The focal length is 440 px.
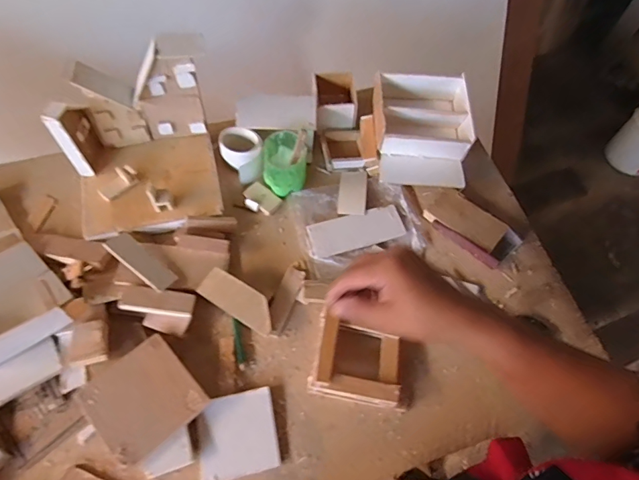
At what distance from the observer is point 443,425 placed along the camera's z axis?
0.493 meters

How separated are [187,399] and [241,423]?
0.208 ft

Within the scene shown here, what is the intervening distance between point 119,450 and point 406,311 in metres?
0.317

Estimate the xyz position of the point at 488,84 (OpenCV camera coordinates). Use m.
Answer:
(0.617, -0.564, 1.612)

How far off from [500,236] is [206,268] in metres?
0.403

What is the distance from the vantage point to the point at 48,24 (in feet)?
3.076

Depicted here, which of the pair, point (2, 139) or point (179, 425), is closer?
point (179, 425)

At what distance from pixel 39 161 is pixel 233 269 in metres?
0.344

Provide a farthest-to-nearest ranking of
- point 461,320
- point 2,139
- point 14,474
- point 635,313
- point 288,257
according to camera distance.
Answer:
point 635,313 > point 2,139 > point 288,257 > point 14,474 > point 461,320

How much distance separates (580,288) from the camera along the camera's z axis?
1.670 meters

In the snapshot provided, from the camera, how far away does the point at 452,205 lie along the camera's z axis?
631 mm

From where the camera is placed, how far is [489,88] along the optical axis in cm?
163.3

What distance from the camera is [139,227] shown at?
22.52 inches

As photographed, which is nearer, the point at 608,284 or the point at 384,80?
the point at 384,80

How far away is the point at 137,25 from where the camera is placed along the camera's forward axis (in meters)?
0.953

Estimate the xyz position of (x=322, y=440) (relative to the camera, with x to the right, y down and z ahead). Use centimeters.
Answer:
(0.3, 22.0, 47.6)

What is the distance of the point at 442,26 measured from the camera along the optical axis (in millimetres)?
1563

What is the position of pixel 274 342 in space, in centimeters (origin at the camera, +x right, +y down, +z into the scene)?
(-5.4, 12.5, 52.8)

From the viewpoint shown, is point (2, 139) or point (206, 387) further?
point (2, 139)

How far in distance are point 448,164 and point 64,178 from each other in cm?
55.3

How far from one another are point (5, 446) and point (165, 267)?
24.3 centimetres

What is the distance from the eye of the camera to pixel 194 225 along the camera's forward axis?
0.568 metres

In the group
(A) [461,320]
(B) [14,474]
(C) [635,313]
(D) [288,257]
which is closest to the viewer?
(A) [461,320]
